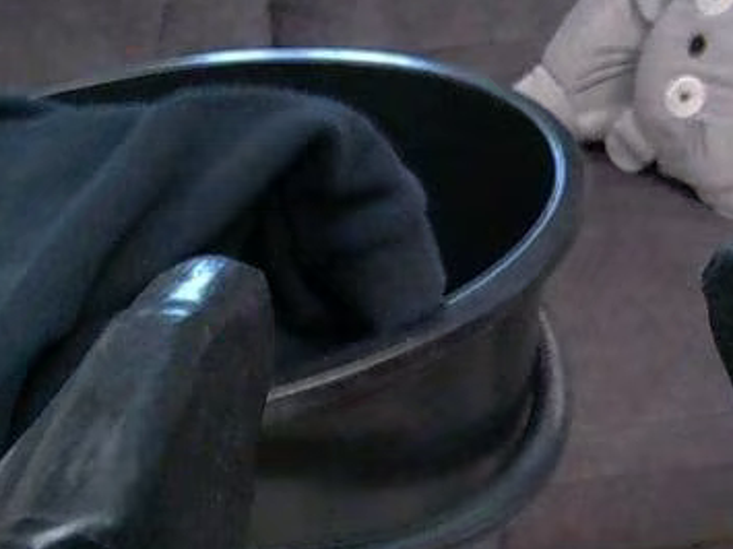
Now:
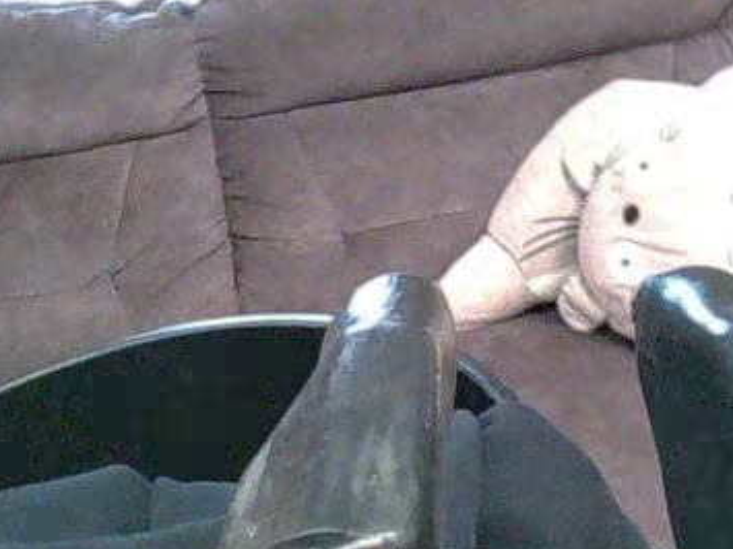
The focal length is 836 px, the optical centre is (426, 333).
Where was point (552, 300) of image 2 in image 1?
[600, 138]
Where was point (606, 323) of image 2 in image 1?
[655, 162]
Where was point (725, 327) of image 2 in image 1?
on the gripper
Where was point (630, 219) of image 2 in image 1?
[695, 51]
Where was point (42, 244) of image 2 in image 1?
[81, 37]
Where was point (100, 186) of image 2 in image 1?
out of view
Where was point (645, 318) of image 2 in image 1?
on the gripper
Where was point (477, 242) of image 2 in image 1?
[530, 73]
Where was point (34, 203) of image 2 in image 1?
out of view
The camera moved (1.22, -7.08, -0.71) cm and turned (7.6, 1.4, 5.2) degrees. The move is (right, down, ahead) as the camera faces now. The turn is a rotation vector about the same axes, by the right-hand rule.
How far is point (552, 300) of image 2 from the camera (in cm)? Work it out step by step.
Same point in image 1: (600, 138)
Lens distortion: small
With the camera's turn undone = (600, 138) rotated by (-7.6, -1.4, -5.2) degrees = (562, 239)
Shift in y = 239 - 300 = -61 px
Pixels from centre = 239 - 333 = -94 px
Depth = (focal length * move down - pixels from centre * move ahead) / shift = (836 * (-7.08) - (-94) * (-0.71)) / (-61) = (-5918.88 - 66.74) / (-61) = -5985.62 / (-61) = 98.1 cm
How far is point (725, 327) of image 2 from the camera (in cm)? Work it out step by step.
Same point in image 1: it moves with the camera, so can't triangulate
Depth: about 7.6 cm
